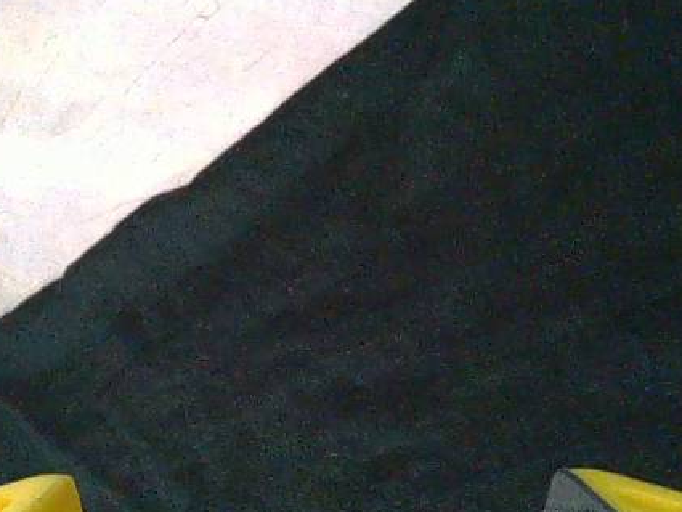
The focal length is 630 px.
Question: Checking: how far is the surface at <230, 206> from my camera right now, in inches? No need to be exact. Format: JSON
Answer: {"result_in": 9}

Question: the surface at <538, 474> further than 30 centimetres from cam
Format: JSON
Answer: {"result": false}

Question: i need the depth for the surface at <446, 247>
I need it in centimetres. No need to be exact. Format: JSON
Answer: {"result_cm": 17}

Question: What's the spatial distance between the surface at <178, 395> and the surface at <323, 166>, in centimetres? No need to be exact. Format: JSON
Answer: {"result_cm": 10}

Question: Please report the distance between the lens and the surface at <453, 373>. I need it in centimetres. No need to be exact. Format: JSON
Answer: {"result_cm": 17}

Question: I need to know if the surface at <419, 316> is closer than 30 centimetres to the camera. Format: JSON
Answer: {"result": true}

